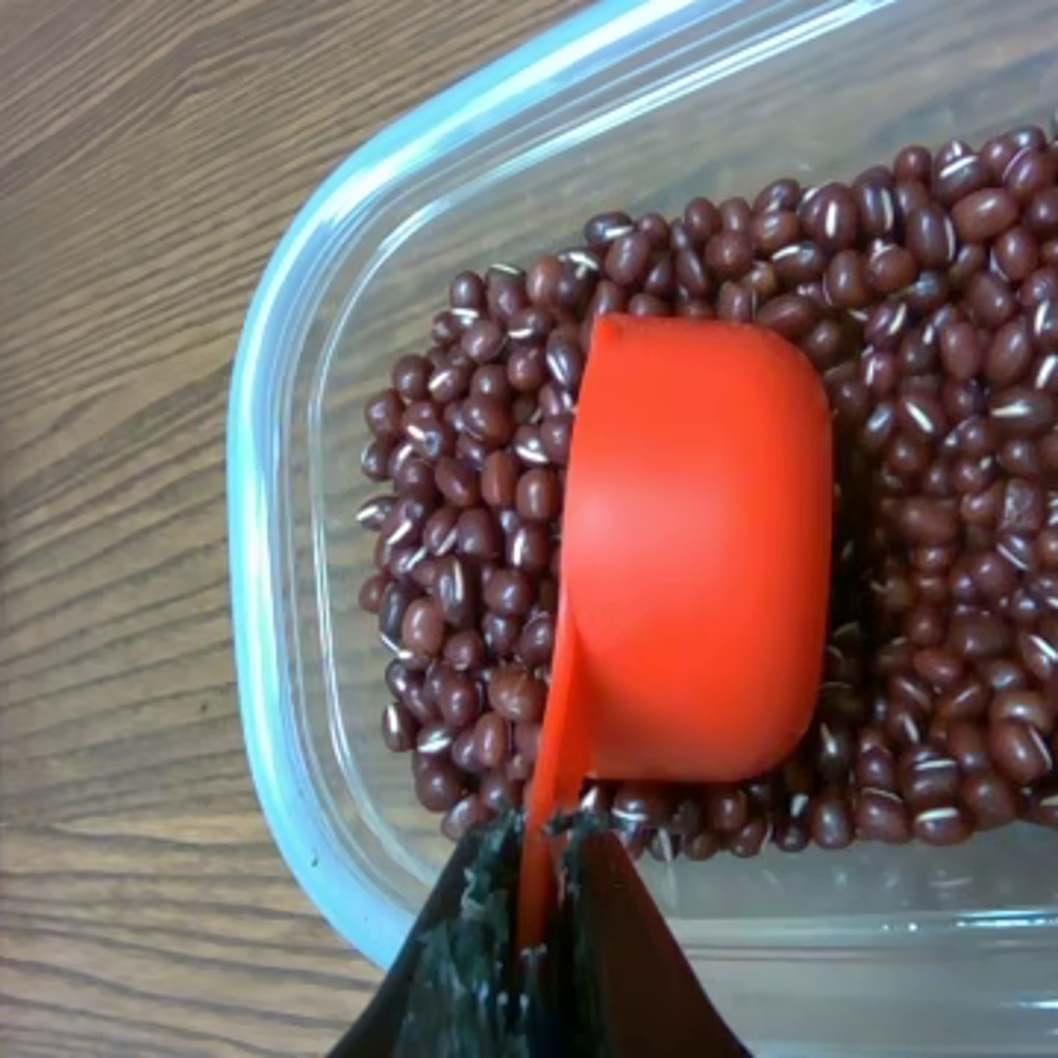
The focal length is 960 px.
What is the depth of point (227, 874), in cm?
22.6
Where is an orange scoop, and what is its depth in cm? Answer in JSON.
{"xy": [700, 474], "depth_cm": 10.5}
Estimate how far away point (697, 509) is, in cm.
10.5
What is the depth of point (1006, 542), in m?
0.123
